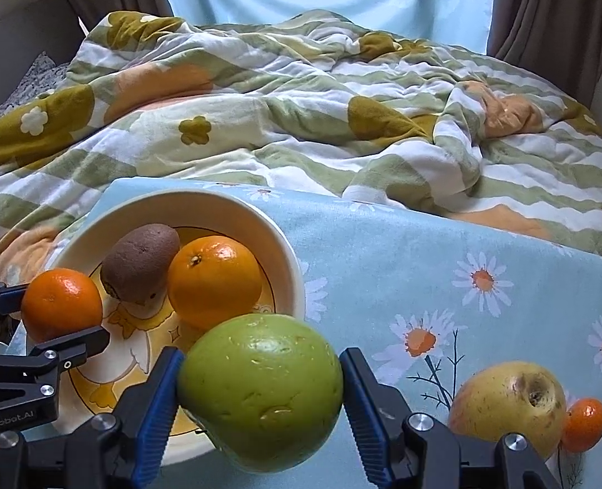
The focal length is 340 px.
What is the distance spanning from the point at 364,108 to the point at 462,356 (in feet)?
1.71

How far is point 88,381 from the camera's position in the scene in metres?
0.19

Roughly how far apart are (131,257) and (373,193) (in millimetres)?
318

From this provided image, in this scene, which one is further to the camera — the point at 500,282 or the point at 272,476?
the point at 500,282

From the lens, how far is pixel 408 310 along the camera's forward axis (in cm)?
22.4

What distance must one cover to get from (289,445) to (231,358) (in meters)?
0.03

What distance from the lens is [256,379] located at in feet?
0.29

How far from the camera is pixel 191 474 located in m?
0.16

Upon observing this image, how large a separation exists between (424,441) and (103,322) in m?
0.23

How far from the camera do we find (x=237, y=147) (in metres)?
0.63

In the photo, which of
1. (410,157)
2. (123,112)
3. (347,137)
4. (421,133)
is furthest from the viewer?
(123,112)

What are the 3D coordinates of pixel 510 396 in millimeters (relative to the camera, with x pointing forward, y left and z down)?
(133, -106, 71)

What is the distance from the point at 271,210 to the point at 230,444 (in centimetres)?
21.4

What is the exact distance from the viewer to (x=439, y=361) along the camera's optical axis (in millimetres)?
201

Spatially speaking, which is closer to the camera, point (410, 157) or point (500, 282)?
point (500, 282)

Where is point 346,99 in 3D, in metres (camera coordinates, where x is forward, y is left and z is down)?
(0.618, -0.094, -0.281)

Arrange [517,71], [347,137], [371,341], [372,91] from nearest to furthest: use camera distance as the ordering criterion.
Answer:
[371,341] < [347,137] < [372,91] < [517,71]

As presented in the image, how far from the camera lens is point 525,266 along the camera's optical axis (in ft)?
0.79

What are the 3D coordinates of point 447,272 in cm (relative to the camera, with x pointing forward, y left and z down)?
(24.1, -11.1, 1.9)

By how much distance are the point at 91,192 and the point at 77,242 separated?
17.07 inches

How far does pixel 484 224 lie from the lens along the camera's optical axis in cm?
46.6

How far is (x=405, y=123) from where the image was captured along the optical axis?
592 millimetres

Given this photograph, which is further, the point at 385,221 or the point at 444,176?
the point at 444,176
